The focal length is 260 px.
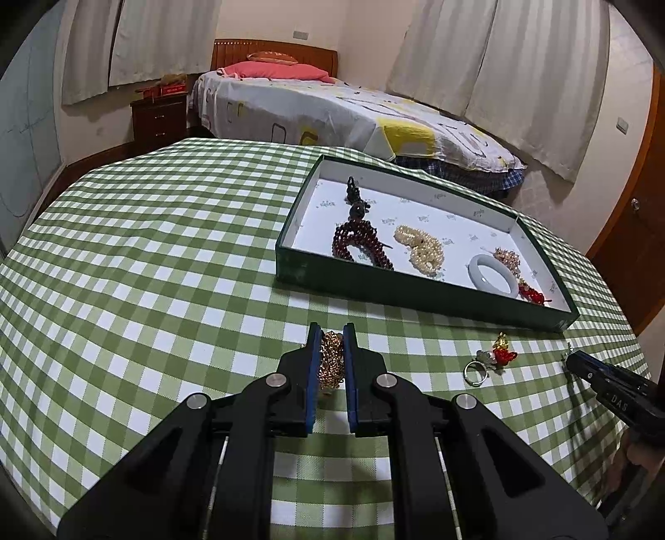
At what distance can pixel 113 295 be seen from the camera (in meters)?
0.147

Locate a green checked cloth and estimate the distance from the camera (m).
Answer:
(166,270), 0.179 m

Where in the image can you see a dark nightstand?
[160,116]

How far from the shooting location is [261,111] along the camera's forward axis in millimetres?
806

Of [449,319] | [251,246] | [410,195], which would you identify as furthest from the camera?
[410,195]

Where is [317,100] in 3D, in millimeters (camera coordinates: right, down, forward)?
(-41, -459, 595)

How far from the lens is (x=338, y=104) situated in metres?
0.549

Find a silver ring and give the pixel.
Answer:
(476, 372)

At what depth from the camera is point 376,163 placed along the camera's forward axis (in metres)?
0.472

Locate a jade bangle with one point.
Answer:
(495, 275)

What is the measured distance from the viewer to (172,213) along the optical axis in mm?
231

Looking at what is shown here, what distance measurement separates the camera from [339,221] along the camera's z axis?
0.269 meters

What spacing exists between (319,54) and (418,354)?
2955 mm

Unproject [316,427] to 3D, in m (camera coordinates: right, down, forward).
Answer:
(-0.009, 0.088, 0.122)

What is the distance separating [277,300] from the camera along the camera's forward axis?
18.3 centimetres

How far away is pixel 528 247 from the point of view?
303mm

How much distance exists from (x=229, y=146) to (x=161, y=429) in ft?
1.462

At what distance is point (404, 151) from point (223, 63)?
209.1 cm

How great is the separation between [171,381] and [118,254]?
143 mm

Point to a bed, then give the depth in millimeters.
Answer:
(333, 108), 561 millimeters

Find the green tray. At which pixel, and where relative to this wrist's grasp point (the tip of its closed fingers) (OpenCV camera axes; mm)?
(416,291), offset (62, -18, 53)

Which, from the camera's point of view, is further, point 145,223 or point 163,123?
point 163,123

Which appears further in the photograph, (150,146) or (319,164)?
(150,146)
